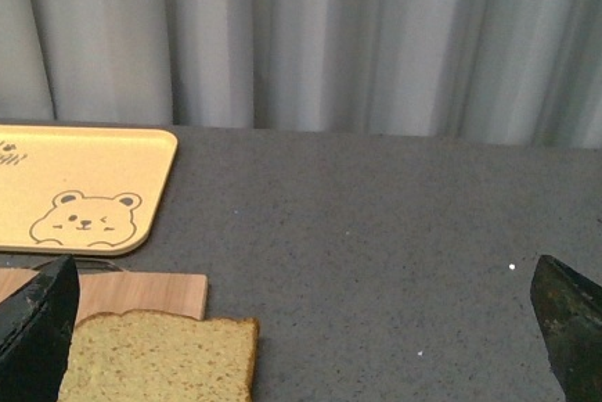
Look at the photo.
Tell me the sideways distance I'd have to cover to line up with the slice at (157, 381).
0.070 m left
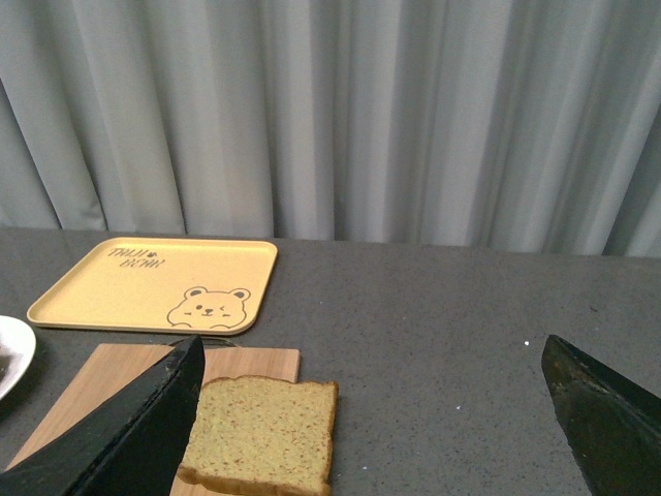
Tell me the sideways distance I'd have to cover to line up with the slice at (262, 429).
0.069 m left
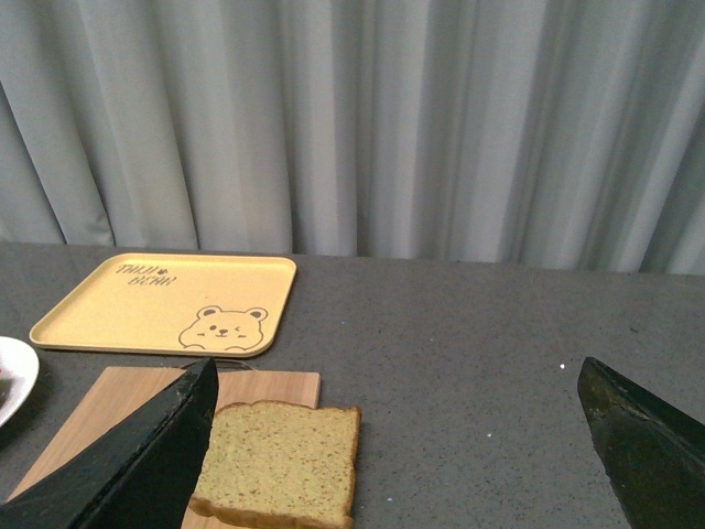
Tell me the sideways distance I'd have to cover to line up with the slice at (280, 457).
0.070 m left
